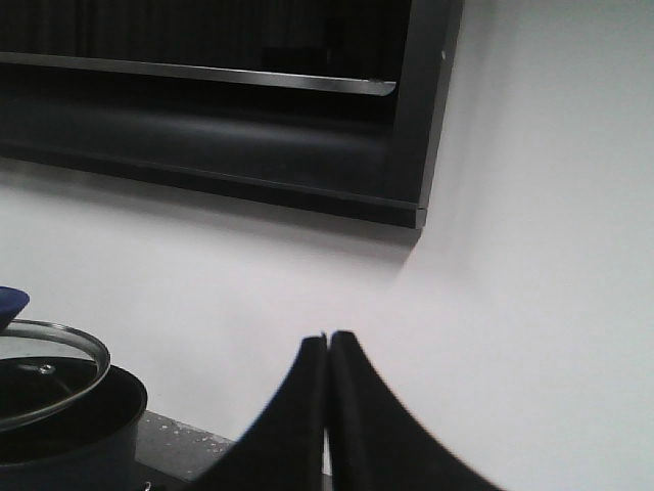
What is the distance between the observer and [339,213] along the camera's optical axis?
0.49 m

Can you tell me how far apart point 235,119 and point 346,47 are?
14.3 cm

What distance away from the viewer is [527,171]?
1.593ft

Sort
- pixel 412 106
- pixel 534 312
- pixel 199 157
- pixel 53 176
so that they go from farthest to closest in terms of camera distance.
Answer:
1. pixel 53 176
2. pixel 199 157
3. pixel 534 312
4. pixel 412 106

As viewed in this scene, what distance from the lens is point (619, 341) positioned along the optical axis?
1.534ft

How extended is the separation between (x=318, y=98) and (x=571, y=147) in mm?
251

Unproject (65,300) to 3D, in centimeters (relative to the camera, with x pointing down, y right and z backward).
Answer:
(9.1, -36.8, -70.0)

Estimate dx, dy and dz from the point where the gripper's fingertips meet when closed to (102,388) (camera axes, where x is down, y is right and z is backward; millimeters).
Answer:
(92, -185, -291)

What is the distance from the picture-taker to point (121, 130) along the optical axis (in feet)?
1.98

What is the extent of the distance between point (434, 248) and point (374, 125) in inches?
5.54

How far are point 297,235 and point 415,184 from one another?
170 millimetres

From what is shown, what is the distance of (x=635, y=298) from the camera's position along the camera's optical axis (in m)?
0.46

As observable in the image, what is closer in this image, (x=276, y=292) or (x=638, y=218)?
(x=638, y=218)

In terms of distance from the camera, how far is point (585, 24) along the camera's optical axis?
46.0 cm

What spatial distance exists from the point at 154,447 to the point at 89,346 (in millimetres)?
233

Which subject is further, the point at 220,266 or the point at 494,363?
the point at 220,266

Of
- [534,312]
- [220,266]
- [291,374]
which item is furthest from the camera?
[220,266]

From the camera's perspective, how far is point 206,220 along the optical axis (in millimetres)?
618

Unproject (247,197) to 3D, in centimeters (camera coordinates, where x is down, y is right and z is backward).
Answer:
(-3.9, -8.8, -52.9)

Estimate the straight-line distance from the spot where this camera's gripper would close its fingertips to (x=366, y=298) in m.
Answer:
0.44

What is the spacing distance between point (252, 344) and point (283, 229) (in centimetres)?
14.4

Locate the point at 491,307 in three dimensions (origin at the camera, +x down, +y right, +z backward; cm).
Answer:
(7.3, 16.1, -50.5)

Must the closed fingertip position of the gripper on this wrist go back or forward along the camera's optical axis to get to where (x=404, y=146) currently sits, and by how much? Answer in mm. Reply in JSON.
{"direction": "forward", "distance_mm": 343}

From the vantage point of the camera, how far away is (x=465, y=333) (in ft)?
1.69

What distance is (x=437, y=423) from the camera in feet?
1.74

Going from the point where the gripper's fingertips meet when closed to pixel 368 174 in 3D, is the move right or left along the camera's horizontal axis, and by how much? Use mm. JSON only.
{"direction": "right", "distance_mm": 36}

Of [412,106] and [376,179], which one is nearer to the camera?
[412,106]
